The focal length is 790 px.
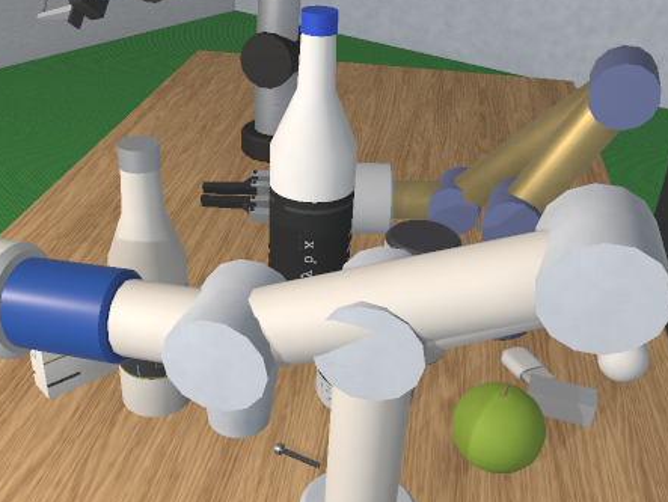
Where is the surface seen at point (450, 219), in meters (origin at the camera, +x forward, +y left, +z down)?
(0.816, -0.119, -0.032)

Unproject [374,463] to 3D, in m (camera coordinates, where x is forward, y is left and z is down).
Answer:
(0.478, -0.025, 0.130)

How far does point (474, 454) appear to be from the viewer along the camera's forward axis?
0.59 m

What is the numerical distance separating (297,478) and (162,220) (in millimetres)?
221

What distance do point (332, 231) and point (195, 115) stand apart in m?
0.64

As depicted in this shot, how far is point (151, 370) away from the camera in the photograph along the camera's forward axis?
0.62 m

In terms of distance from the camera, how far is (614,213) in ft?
1.29

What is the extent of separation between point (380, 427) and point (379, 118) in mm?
882

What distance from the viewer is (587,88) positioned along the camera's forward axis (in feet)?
2.18

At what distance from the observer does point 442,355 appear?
2.402 ft

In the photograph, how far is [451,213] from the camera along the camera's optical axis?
0.81 m

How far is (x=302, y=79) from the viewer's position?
645 mm

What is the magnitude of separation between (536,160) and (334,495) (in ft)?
1.16

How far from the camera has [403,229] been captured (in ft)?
2.28

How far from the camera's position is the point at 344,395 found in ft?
1.51

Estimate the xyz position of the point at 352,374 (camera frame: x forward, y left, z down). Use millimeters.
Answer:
(434, -10, 68)

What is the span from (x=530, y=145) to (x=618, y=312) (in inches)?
14.27
